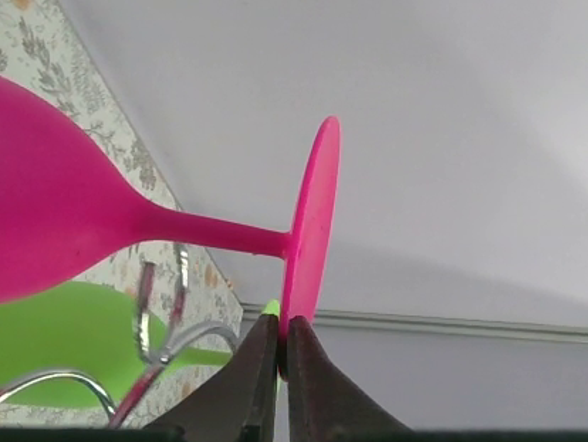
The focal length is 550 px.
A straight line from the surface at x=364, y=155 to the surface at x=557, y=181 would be 24.0 centimetres long.
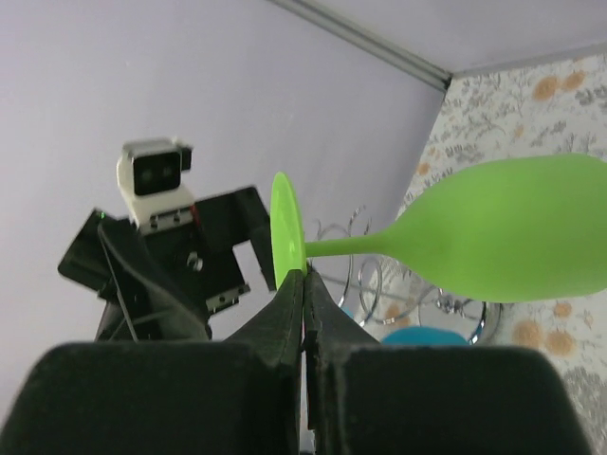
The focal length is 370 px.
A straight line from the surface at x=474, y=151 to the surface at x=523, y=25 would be 19.6 centimetres long.
